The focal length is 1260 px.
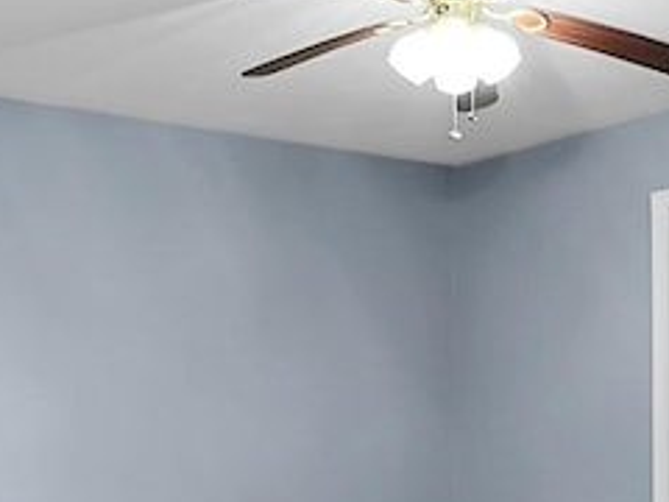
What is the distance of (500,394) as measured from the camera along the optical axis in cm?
546

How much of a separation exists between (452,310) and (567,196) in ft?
2.82

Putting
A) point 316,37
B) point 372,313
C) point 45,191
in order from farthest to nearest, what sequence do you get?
point 372,313, point 45,191, point 316,37

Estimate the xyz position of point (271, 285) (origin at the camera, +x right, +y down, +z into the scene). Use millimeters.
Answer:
(-257, 148, 5233)

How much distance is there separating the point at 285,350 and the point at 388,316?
57 cm

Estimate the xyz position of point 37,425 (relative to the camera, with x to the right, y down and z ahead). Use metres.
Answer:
(-1.07, 0.63, 4.57)

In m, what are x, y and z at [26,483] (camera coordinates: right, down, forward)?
(-1.11, 0.84, 4.51)

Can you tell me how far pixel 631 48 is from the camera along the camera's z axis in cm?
293

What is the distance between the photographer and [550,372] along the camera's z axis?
521 cm

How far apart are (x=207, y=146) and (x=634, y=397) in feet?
6.42

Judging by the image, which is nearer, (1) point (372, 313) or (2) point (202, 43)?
(2) point (202, 43)

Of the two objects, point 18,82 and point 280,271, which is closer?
point 18,82

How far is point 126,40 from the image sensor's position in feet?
13.0

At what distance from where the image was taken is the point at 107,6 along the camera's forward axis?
3640mm

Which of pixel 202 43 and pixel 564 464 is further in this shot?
pixel 564 464

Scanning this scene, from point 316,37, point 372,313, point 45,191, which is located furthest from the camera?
point 372,313

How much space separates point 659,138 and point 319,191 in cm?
145

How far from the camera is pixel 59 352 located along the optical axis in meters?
4.64

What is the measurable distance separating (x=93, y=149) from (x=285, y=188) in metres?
0.87

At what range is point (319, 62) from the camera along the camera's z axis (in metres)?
4.17

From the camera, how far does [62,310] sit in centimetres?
467

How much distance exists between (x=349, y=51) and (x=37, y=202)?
1366mm

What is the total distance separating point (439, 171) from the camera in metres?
5.83
